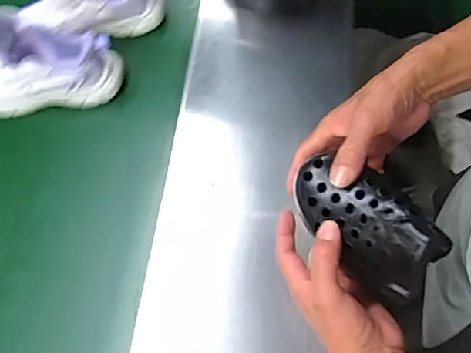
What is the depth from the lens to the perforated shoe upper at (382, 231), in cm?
41.9
